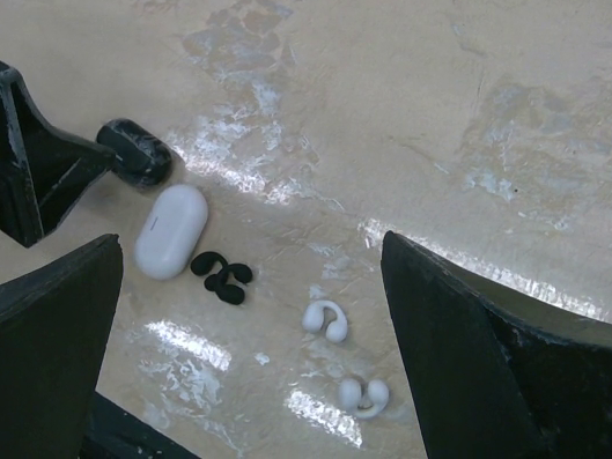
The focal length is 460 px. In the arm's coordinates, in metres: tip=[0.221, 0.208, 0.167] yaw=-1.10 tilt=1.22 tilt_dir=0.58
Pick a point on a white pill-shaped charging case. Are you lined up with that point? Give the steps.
White pill-shaped charging case: pixel (174, 224)
Spot straight below the gripper: (321, 292)
Error right in the picture ≈ -0.092 m
Error up in the picture ≈ 0.044 m
Picture right, in the arm's axes = (cos(yaw), sin(yaw)) = (cos(-1.10), sin(-1.10)) = (0.454, -0.891)
Picture up, in the arm's axes = (-sin(yaw), cos(yaw)) = (0.891, 0.454)
Move = error right · picture right + error up · picture up = -0.092 · (0.454, -0.891) + 0.044 · (0.891, 0.454) = (-0.003, 0.102) m
Target = tip + move = (0.221, 0.208) + (-0.003, 0.102) = (0.218, 0.310) m
Length of the move = √((-0.003)² + 0.102²) = 0.102 m
Lined up (within 0.02 m)? 0.102 ≥ 0.02, so no
